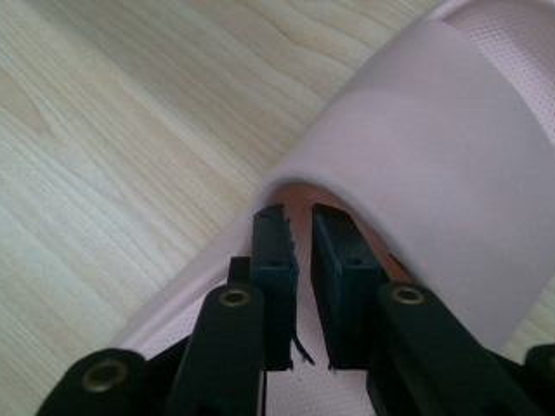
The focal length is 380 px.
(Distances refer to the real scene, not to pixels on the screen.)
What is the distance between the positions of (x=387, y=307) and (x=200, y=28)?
0.160m

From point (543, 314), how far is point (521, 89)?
0.328 feet

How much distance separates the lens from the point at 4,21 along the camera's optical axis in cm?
17.8

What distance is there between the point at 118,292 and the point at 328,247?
117mm

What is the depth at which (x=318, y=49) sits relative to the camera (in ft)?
0.574

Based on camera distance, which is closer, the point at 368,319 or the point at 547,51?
the point at 368,319

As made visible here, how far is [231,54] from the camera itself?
6.89 inches

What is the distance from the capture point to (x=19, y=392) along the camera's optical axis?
0.526 feet

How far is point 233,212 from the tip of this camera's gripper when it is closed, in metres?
0.060

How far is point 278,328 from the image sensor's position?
0.253ft

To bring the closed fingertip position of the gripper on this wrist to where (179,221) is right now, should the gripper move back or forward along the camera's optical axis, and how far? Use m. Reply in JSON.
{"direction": "forward", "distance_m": 0.054}

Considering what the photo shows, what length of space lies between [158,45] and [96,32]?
0.103 ft

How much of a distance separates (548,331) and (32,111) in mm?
250

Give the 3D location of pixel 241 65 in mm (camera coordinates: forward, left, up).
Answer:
(174, 17, 66)

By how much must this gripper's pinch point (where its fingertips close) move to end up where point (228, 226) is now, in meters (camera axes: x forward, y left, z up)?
(0.054, 0.028, -0.002)

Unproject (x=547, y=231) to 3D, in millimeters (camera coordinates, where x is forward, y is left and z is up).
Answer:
(166, -117, -10)

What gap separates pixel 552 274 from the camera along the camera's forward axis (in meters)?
0.164

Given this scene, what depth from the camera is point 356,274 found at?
0.246ft

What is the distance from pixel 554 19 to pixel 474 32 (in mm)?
33

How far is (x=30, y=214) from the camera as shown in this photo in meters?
0.168

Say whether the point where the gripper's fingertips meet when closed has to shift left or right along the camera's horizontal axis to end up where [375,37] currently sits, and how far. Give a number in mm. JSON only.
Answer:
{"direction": "right", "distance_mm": 39}

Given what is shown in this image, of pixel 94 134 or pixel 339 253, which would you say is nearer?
pixel 339 253

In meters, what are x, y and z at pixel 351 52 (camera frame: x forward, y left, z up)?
(0.175, -0.034, 0.072)

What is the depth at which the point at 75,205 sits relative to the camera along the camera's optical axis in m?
0.168

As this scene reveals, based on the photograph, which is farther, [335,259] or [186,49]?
[186,49]
